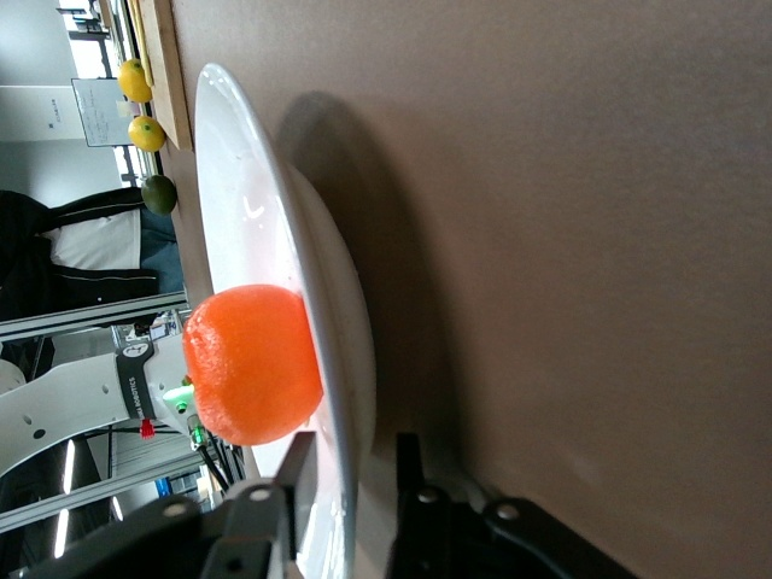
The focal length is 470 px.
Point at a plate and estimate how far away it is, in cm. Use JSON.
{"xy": [272, 232], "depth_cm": 24.4}
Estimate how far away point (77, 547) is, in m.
0.098
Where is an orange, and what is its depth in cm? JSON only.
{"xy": [247, 344], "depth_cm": 19.0}
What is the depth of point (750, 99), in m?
0.055
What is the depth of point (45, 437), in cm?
65.0
